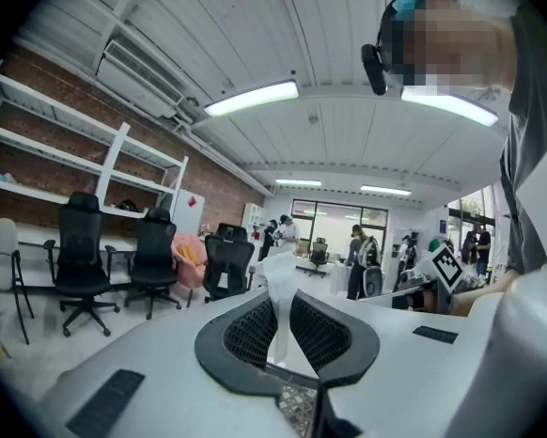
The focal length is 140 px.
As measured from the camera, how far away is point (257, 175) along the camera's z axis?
14.513 ft

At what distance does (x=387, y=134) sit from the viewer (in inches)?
63.77

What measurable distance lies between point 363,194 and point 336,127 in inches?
121.45

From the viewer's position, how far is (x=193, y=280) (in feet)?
5.27

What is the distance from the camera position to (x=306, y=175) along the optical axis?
381.9 cm

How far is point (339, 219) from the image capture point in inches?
175.24

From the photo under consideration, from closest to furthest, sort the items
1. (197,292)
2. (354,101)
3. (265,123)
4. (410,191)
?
(354,101) → (197,292) → (265,123) → (410,191)

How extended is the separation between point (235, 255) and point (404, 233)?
4657 millimetres

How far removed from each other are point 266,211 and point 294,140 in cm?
306.7

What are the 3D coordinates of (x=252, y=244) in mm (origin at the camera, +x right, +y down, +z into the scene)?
(-213, 260, 1409)

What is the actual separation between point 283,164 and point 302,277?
3.06 metres

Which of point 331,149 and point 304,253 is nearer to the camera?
point 331,149

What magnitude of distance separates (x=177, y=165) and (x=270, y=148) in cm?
184.9

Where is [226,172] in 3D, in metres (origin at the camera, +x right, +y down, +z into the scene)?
(-1.247, -1.244, 3.623)

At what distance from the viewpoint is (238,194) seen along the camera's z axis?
4.17 m

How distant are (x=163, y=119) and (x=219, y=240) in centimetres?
227.6

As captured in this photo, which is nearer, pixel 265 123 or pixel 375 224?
pixel 265 123

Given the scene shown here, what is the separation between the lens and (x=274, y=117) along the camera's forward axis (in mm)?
1978

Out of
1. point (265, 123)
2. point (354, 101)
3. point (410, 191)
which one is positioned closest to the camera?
point (354, 101)

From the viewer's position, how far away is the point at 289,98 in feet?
3.93

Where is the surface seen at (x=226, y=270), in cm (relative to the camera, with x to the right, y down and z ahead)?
(-49.8, 53.4, 140.2)

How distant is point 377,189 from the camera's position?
281.9 cm

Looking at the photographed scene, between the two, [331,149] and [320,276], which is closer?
[331,149]
